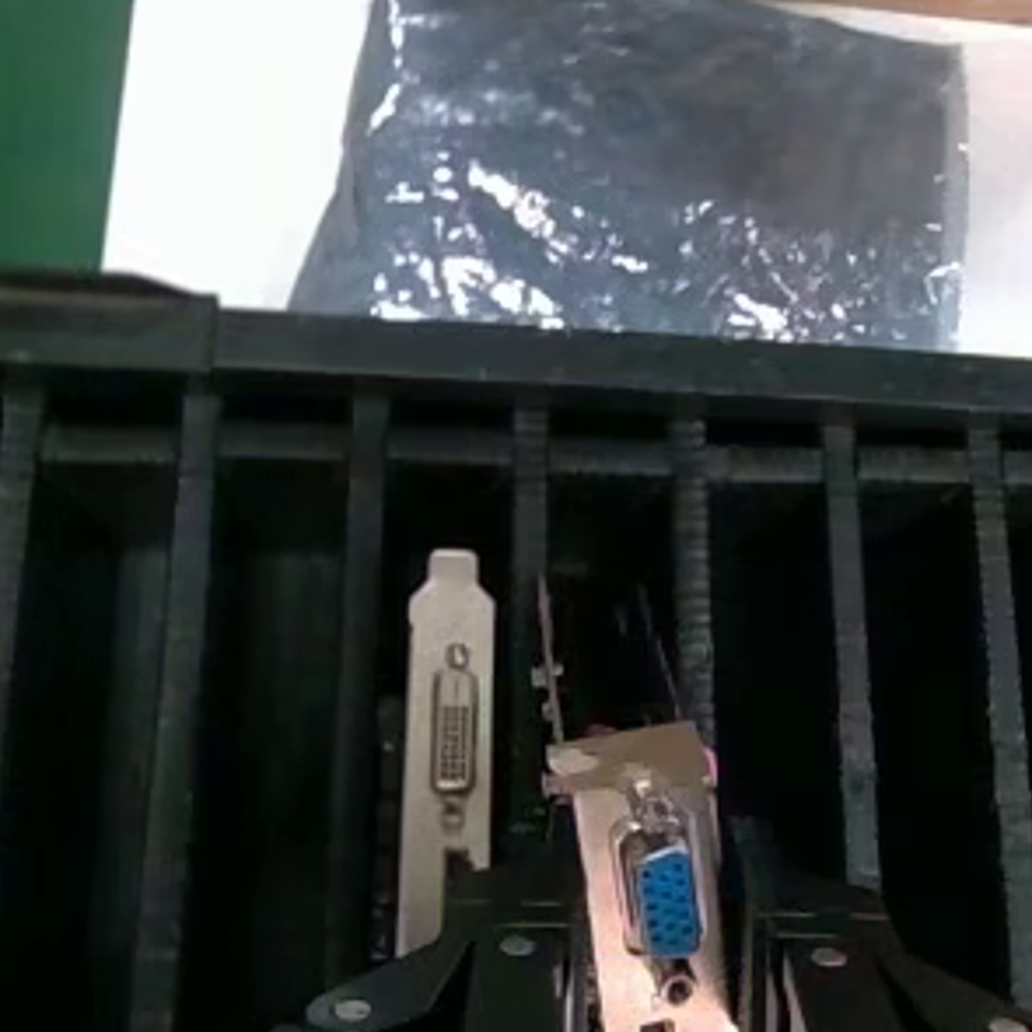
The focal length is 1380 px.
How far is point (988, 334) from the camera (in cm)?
50.4
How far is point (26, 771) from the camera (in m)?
0.312
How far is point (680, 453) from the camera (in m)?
0.334
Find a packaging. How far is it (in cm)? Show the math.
Location: (582, 148)
Opposite edges: (350, 112), (964, 236)
Span in the image = sqrt((964 - 350)^2 + (236 - 112)^2) = 626 px
True span ≈ 22.2 cm
Distance = focal length * true span / span in the image = 1380 * 22.2 / 626 = 48.9 cm
